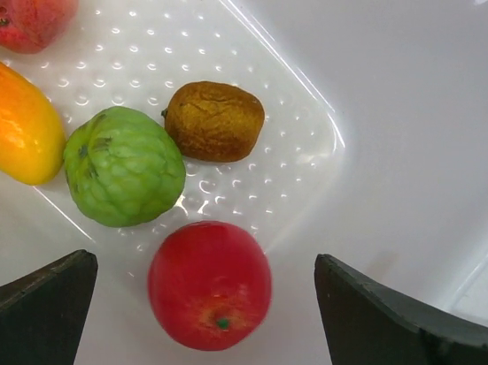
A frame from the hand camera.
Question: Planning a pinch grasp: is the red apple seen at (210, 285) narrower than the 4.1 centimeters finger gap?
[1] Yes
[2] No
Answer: [2] No

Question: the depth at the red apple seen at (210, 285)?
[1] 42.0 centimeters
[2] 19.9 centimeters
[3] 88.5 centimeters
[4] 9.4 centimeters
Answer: [2] 19.9 centimeters

